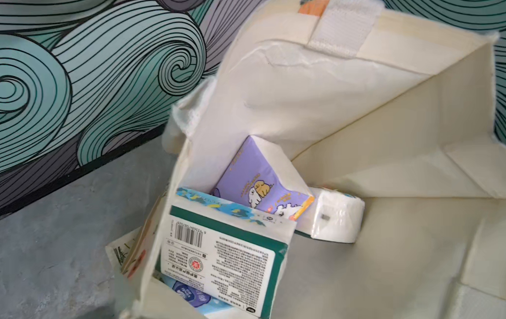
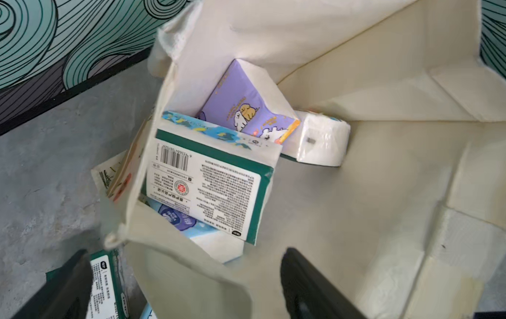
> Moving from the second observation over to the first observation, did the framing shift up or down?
up
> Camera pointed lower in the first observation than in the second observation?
no
